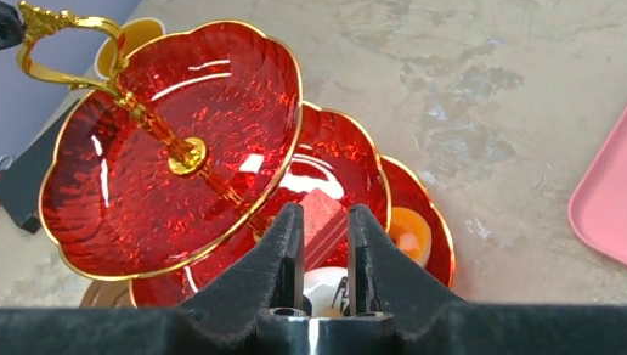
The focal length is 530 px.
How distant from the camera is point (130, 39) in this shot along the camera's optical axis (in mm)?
584

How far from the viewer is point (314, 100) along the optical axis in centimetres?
59.2

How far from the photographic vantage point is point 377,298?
83 millimetres

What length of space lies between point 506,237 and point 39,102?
66.9cm

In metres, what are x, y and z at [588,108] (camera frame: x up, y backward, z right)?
(0.062, -0.465, 0.249)

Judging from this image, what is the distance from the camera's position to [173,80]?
0.310 meters

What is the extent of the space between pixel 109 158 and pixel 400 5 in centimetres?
43.0

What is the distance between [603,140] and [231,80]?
336 millimetres

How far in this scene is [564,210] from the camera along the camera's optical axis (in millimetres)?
430

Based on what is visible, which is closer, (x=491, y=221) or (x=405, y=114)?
(x=491, y=221)

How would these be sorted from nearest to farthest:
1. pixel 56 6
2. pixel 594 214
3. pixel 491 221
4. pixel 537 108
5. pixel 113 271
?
pixel 113 271 → pixel 594 214 → pixel 491 221 → pixel 537 108 → pixel 56 6

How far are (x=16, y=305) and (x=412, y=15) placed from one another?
55.6cm

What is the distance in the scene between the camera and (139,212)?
27.4 cm

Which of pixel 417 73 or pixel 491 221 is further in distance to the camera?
pixel 417 73

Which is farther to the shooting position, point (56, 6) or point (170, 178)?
point (56, 6)

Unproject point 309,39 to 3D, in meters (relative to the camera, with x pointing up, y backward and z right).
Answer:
(0.170, -0.645, -0.005)

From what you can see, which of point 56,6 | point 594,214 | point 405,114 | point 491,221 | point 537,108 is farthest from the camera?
point 56,6

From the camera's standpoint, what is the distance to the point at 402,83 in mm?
558

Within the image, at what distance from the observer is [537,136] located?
1.548 ft

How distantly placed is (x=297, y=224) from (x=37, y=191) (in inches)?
24.24

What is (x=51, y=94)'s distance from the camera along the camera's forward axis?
0.784 m

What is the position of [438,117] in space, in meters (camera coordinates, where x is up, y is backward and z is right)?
(0.060, -0.521, 0.124)

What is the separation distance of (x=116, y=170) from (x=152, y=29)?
32.9 centimetres
